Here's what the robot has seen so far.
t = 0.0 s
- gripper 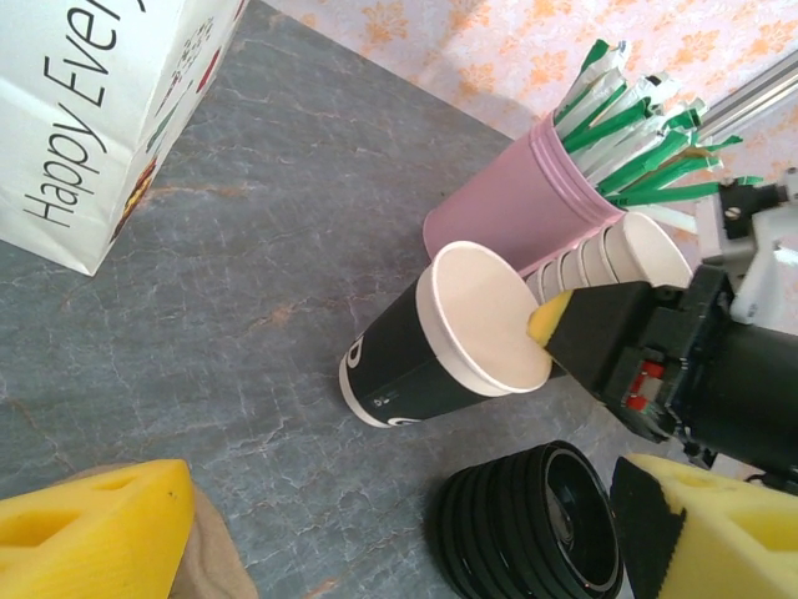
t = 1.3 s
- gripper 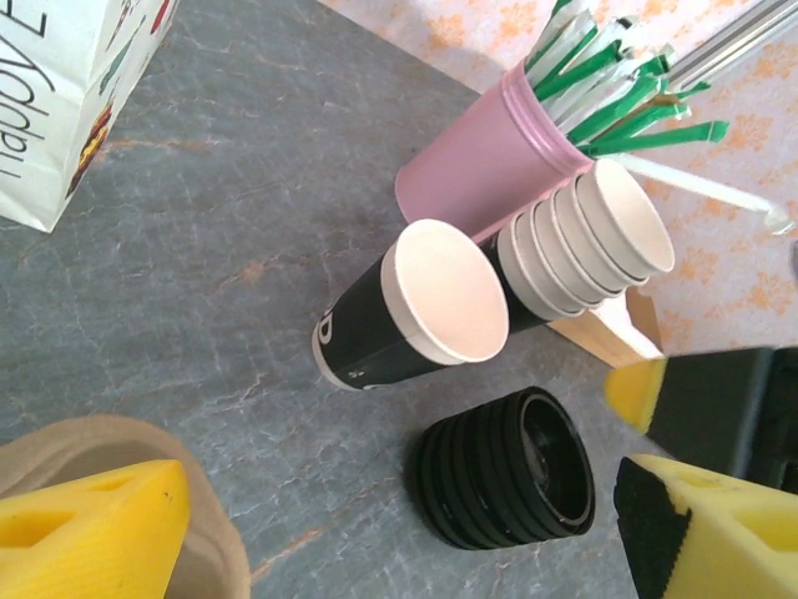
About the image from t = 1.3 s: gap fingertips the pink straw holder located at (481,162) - 0.34 m.
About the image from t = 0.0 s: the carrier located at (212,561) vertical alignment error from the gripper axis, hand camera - 0.09 m down.
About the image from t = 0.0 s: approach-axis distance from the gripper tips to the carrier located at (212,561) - 0.05 m.
